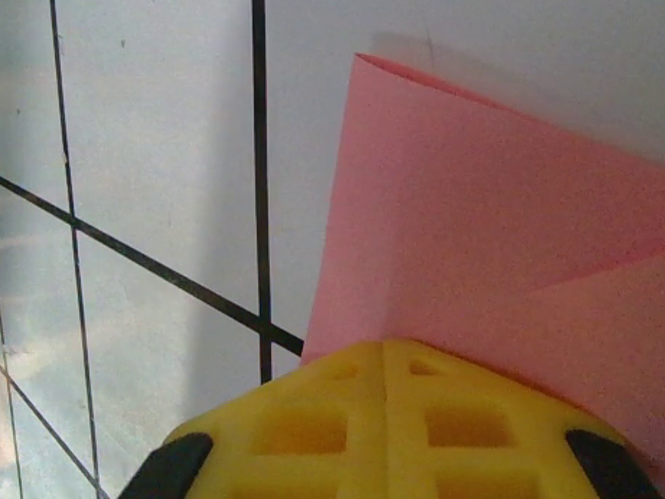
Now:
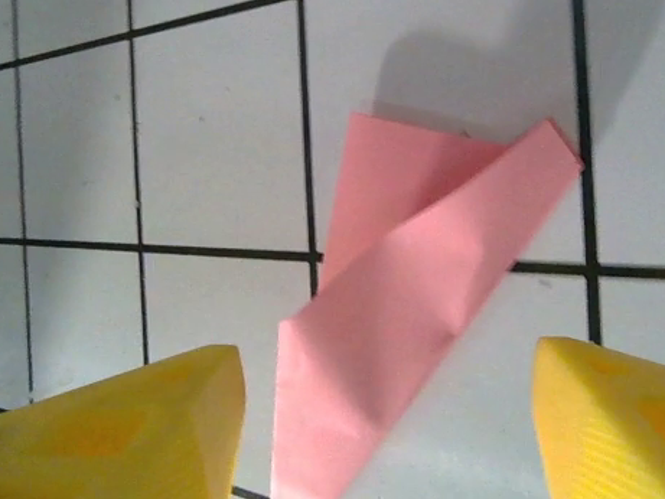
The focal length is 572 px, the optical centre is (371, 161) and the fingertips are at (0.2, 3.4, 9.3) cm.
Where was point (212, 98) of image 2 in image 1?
[135, 11]
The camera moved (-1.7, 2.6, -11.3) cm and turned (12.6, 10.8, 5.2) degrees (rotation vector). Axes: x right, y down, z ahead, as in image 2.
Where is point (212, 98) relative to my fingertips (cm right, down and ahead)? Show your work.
In image 1: (135, 11)
Lens distortion: small
Corrected for the turn = (135, 11) rotated by (-12.6, -10.8, -5.2) degrees = (-2, 160)
Shift in x = -2 − 212 = -214 px
Pixels from centre = -2 − 371 = -373 px
Depth = (focal length × move right − pixels from centre × move ahead) ÷ shift = (572 × (-1.7) − (-373) × (-11.3)) ÷ (-214) = (-972.4 − 4214.9) ÷ (-214) = -5187.3 ÷ (-214) = 24.2 cm
Right of the camera = (x − centre x) × depth ÷ focal length = (212 − 371) × 24.2 ÷ 572 = -6.7 cm
Down from the camera = (y − centre y) × depth ÷ focal length = (98 − 161) × 24.2 ÷ 572 = -2.7 cm
Offset = (right, down, depth) − fingertips = (-6.7, -2.7, 24.2) − (0.2, 3.4, 9.3) = (-6.9, -6.1, 14.9) cm
Would the fingertips close on that exact spot? no
